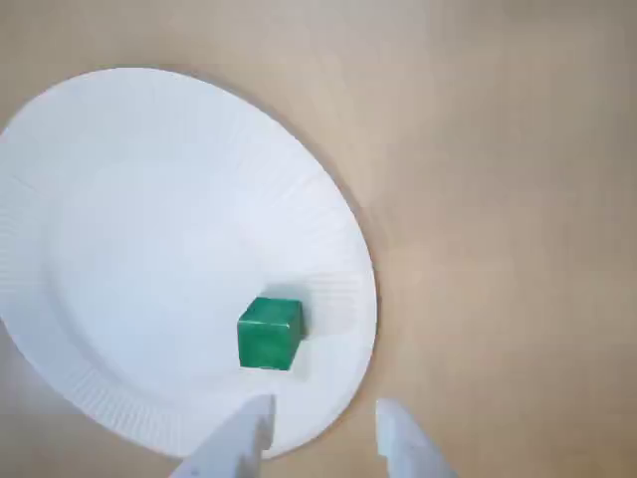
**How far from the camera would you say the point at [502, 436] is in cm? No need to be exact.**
18 centimeters

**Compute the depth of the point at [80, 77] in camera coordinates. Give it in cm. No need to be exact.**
14 centimeters

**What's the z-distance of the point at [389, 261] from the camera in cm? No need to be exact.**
16 centimeters

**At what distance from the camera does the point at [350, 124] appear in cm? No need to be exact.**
14 centimeters

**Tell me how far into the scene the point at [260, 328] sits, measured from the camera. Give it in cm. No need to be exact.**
15 centimeters

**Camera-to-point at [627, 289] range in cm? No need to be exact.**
14 centimeters

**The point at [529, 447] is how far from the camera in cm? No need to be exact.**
18 centimeters

